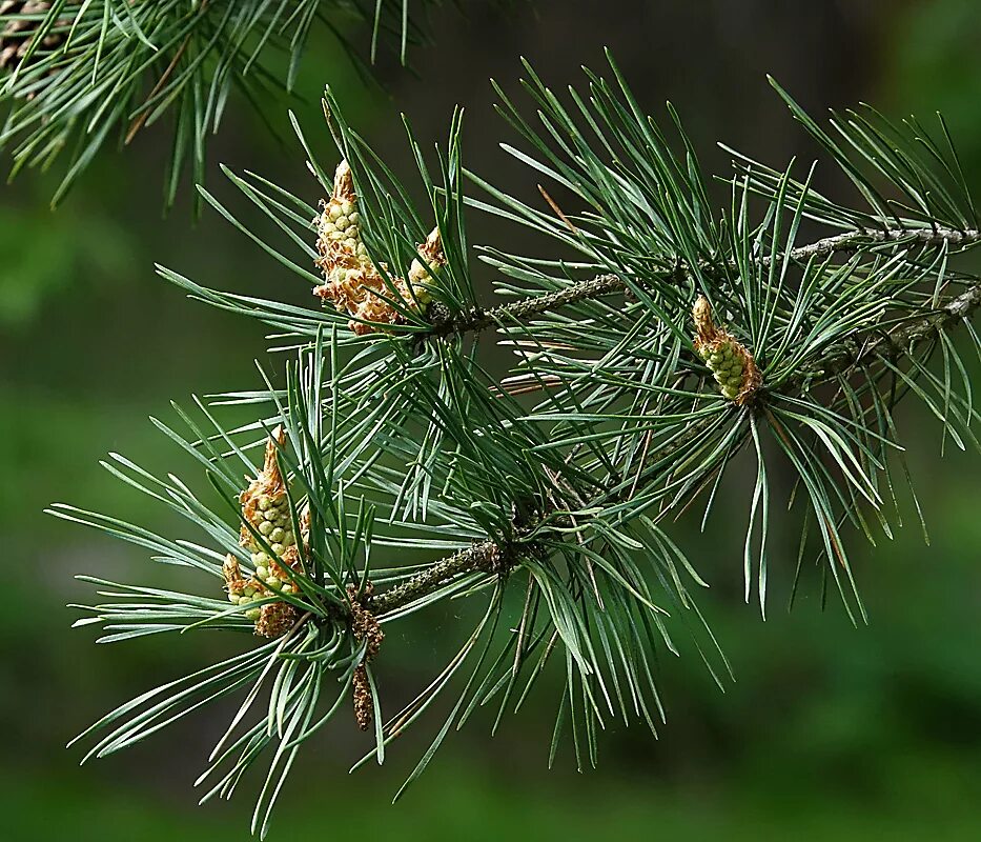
(1) Camera distance of the male pine cone at 265,549? Answer in a sentence.
Solution: The male pine cone at 265,549 sits about 31.6 centimetres away.
(2) Camera distance of point 495,448? Answer in a sentence.
Solution: Point 495,448 sits about 34.9 centimetres away.
(3) Camera distance of point 503,546? Answer in a sentence.
Solution: Point 503,546 sits about 34.8 centimetres away.
(4) Camera distance of point 393,302? Answer in a sentence.
Solution: Point 393,302 sits about 34.4 centimetres away.
(5) Camera distance of point 563,535? Answer in a sentence.
Solution: Point 563,535 sits about 35.6 centimetres away.
(6) Distance between the male pine cone at 265,549 and point 393,302 please
Tell me briefly.
Solution: Around 5.7 centimetres.
